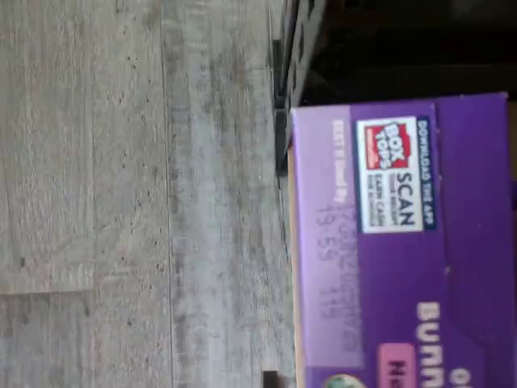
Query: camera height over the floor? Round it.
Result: 15 inches
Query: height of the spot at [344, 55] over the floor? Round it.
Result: 6 inches
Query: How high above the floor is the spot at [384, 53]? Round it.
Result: 5 inches
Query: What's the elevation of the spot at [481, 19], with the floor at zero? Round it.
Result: 6 inches
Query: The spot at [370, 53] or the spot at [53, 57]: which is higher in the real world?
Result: the spot at [370, 53]
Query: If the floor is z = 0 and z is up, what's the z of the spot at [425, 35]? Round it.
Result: 6 inches
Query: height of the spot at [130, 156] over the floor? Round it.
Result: 0 inches
